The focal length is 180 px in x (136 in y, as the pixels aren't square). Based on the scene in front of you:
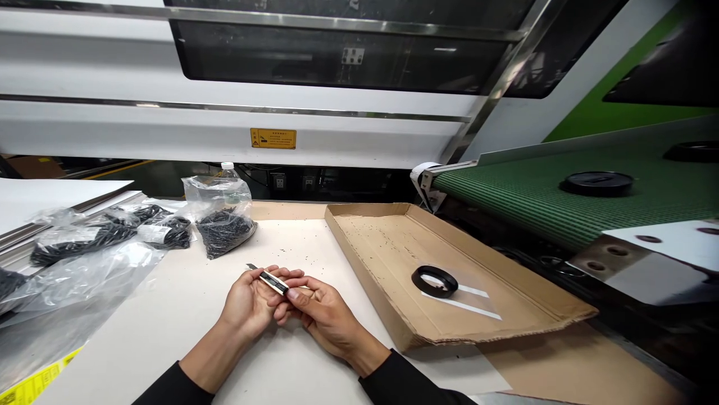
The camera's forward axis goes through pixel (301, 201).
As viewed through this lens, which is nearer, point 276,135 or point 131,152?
point 276,135

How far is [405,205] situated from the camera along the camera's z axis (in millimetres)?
623

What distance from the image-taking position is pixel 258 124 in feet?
1.822

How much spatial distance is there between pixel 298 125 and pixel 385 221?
0.501 metres

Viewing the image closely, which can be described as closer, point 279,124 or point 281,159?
point 279,124

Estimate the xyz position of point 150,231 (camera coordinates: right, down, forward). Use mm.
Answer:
(-371, 98, 435)

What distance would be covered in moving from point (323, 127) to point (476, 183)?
1.423 feet

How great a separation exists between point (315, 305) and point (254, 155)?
590 millimetres

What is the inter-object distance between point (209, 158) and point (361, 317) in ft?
2.443

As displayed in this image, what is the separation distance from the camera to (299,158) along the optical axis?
646 millimetres

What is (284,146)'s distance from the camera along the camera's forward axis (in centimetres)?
60.9

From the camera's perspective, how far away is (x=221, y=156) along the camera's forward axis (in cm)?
65.8

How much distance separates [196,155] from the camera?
2.152 ft

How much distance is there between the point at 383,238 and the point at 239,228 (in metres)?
0.405

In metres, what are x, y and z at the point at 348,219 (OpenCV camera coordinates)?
(0.159, 0.083, 0.598)

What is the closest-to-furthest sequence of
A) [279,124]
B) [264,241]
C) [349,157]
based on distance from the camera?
[264,241], [279,124], [349,157]

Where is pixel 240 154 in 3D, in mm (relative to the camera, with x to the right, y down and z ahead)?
(-217, -216, 631)

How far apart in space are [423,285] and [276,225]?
402mm

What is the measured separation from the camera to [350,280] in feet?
1.208

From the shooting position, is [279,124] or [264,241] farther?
[279,124]

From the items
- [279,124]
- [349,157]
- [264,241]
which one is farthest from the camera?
[349,157]

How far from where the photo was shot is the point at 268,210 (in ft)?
2.138

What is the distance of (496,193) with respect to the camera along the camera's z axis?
34.8 centimetres
